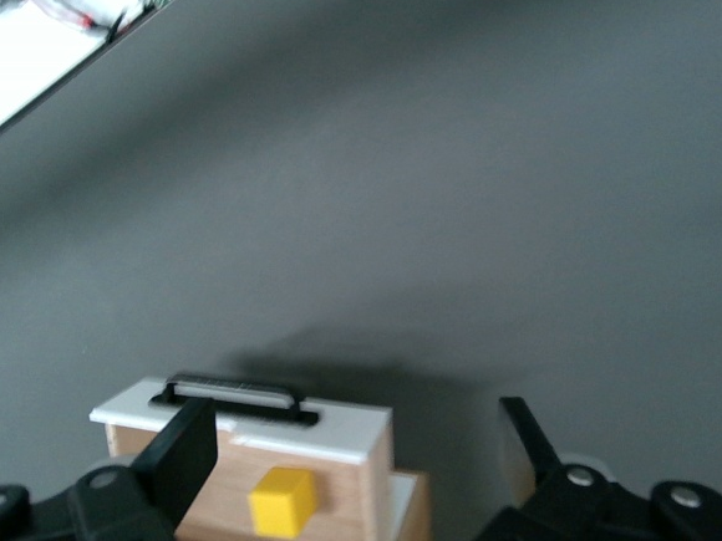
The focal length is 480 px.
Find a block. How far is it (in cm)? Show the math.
Location: (284, 499)
Opposite edges: (248, 502), (316, 502)
Span in the image = 316 - 248 = 68 px
True span ~ 7.7 cm
Depth = focal length * true span / span in the image = 480 * 7.7 / 68 = 54.4 cm
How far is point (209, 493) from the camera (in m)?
0.60
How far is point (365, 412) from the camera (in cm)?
52.0
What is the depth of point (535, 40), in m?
0.46
